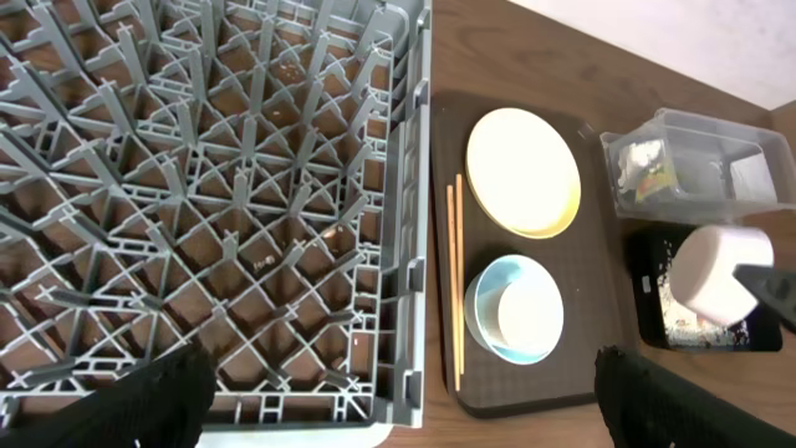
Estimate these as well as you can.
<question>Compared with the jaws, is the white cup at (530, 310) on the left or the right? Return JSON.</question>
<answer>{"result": "right"}</answer>
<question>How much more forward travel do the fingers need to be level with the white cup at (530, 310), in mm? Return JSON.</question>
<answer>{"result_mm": 257}</answer>
